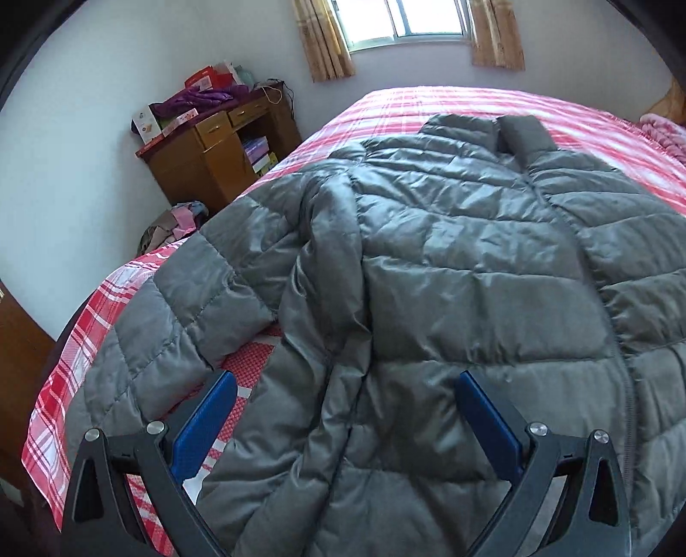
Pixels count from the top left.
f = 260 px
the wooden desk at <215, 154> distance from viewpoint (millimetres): 1186
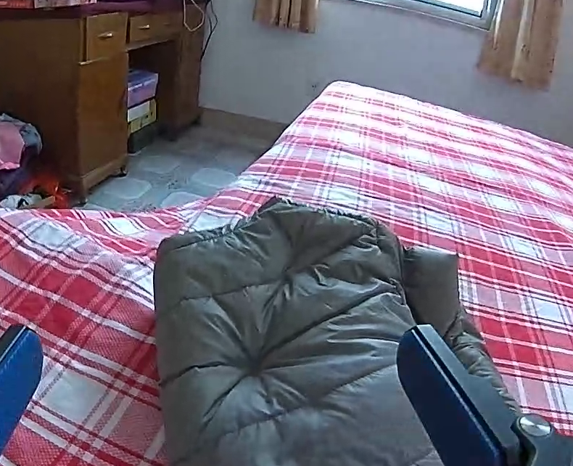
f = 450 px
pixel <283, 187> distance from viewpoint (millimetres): 707
